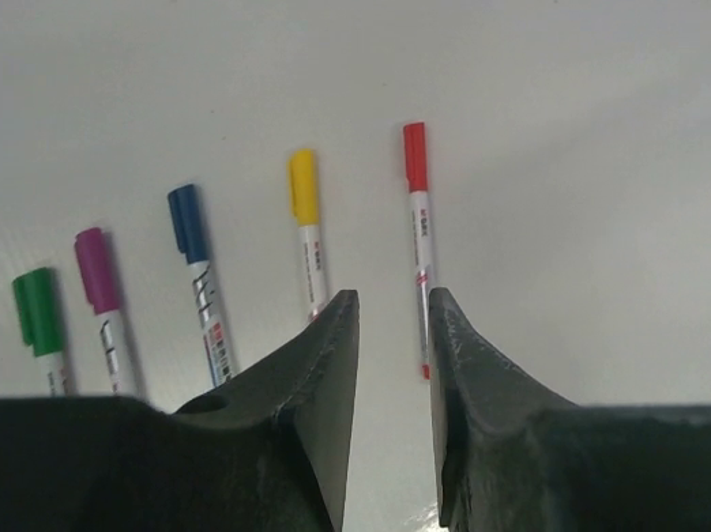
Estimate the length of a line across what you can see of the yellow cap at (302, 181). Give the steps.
True size: about 4.0 cm
Edges: (300, 150), (306, 225)
Apparent size = sqrt((306 - 300)^2 + (225 - 150)^2) = 75 px
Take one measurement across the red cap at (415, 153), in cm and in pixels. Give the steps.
True size: about 3.8 cm
Edges: (413, 124), (418, 191)
Apparent size = sqrt((418 - 413)^2 + (191 - 124)^2) = 67 px
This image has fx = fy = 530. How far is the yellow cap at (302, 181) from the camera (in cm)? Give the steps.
Depth = focal length * true size / apparent size = 530 * 4.0 / 75 = 28.3 cm
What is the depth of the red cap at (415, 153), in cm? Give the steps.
Depth = focal length * true size / apparent size = 530 * 3.8 / 67 = 30.1 cm
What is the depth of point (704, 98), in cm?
35.9
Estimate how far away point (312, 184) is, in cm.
28.5
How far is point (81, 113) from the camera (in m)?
0.276
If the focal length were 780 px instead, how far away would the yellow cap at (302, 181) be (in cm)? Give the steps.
Depth = focal length * true size / apparent size = 780 * 4.0 / 75 = 41.6 cm
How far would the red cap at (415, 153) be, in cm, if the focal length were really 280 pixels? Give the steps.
Depth = focal length * true size / apparent size = 280 * 3.8 / 67 = 15.9 cm
